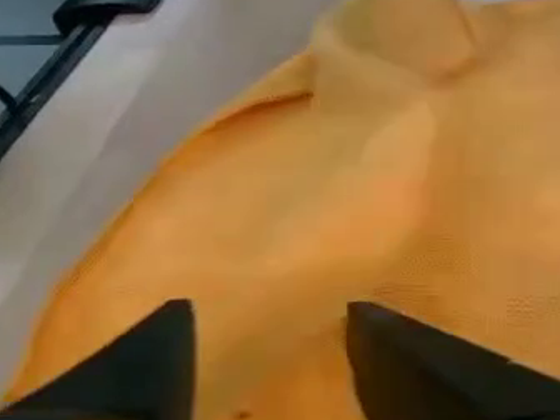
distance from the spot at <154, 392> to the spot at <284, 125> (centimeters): 17
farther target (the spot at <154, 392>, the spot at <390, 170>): spot at <390, 170>
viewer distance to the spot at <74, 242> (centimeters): 22
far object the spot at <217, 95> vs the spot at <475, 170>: spot at <217, 95>
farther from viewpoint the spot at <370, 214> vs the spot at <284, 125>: spot at <284, 125>
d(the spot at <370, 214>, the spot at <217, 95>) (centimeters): 12
